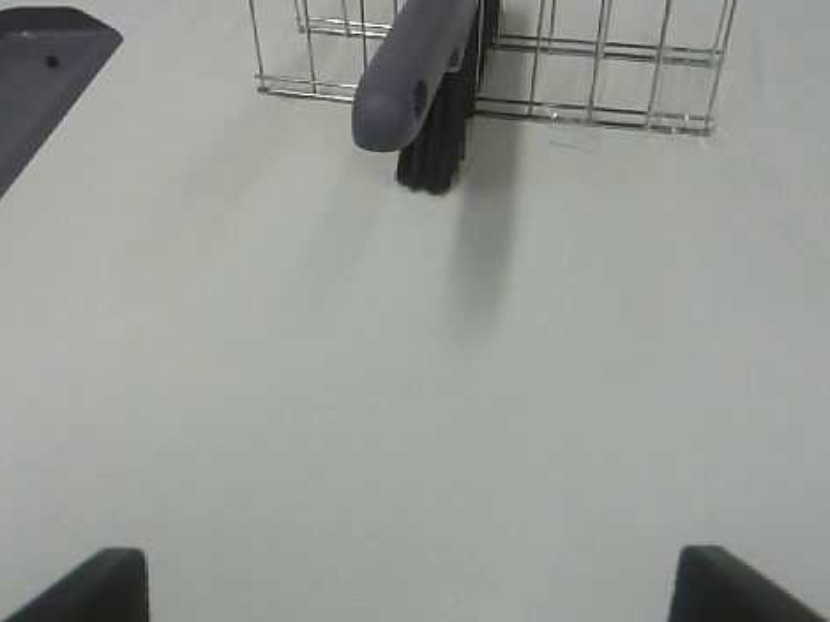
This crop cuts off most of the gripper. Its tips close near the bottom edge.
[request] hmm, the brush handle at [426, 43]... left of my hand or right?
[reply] right
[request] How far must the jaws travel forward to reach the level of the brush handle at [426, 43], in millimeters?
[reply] about 315 millimeters
